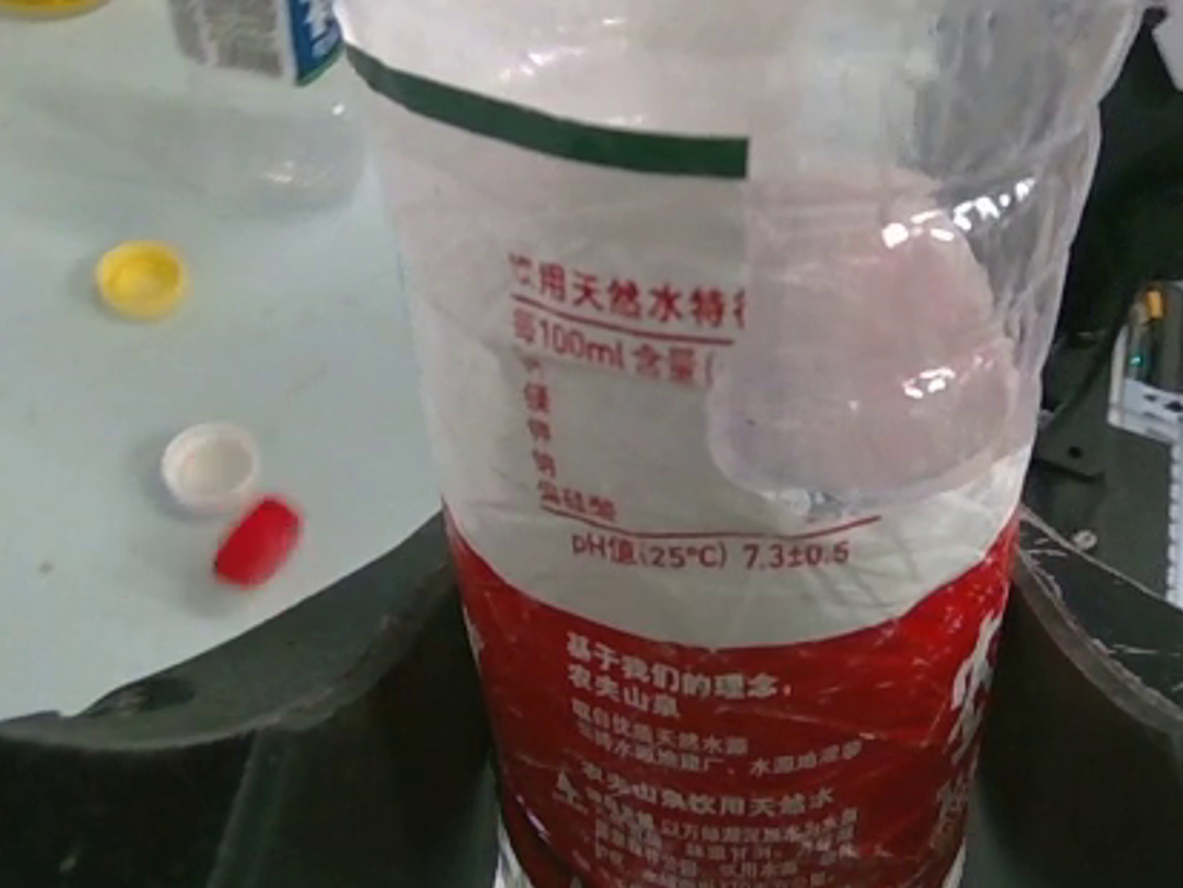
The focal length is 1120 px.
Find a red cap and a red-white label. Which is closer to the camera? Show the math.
Red cap: pixel (264, 537), depth ≈ 38.6 cm
Red-white label: pixel (740, 817), depth ≈ 9.3 cm
Comparison: 9.3 < 38.6
Closer to the camera: red-white label
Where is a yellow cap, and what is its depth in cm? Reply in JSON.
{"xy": [144, 279], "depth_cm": 43.6}
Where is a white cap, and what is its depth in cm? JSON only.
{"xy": [213, 459], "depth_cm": 40.5}
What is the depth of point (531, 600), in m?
0.088
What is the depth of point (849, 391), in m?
0.075
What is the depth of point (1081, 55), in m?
0.075
